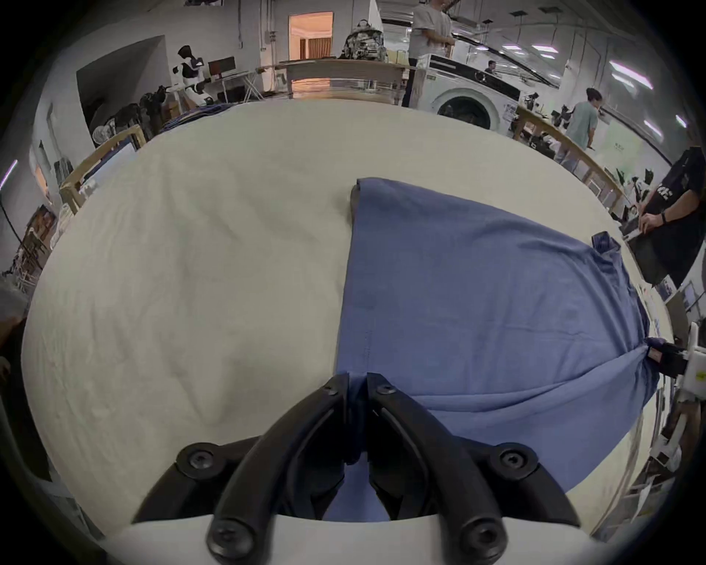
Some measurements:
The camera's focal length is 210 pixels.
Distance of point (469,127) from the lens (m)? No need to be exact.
Roughly 0.50m from the viewpoint.

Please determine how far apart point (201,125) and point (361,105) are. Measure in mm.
The distance is about 487mm.

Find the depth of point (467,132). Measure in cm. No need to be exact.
About 45cm.

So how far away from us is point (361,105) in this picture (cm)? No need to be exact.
About 50cm.

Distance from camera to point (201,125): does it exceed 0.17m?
Yes

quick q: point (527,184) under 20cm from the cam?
No

